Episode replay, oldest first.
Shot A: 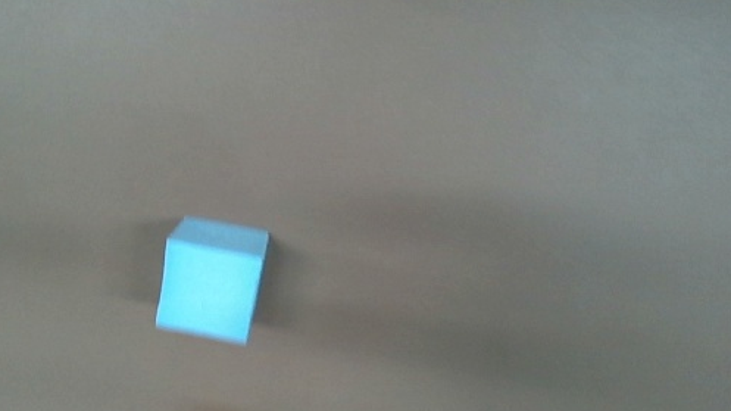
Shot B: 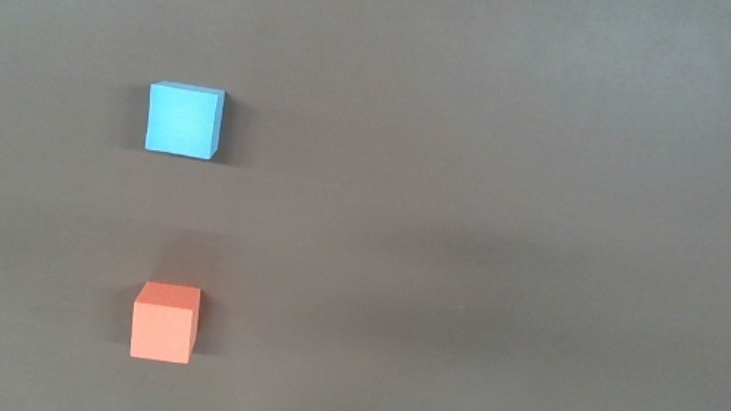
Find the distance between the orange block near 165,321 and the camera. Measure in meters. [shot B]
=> Roughly 0.579 m
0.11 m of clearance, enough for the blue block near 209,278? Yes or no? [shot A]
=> Yes
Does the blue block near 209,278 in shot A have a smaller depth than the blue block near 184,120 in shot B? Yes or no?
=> Yes
